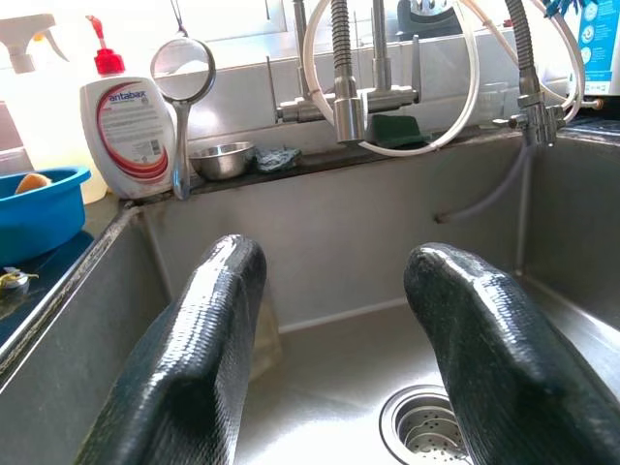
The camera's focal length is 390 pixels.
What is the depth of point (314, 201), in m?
0.524
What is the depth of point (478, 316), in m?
0.068
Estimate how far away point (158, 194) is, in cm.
48.0
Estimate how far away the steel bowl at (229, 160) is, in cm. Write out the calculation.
Actual size ~ 7.7 cm
Edges: (193, 168), (254, 155)
Size in the image = sqrt((254 - 193)**2 + (168 - 155)**2) = 62 px
Depth = focal length * actual size / size in the image = 390 * 7.7 / 62 = 48.4 cm
